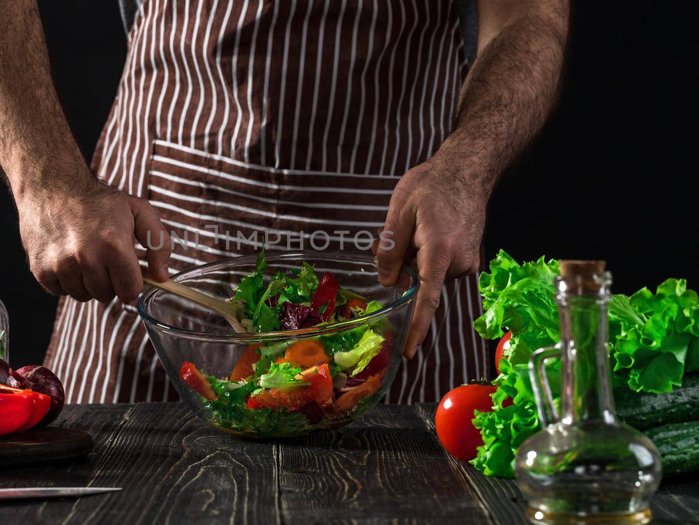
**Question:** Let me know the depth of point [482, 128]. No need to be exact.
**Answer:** 148 centimetres.

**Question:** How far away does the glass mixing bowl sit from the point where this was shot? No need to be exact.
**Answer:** 124 centimetres.

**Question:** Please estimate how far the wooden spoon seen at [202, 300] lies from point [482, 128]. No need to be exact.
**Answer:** 35 centimetres.

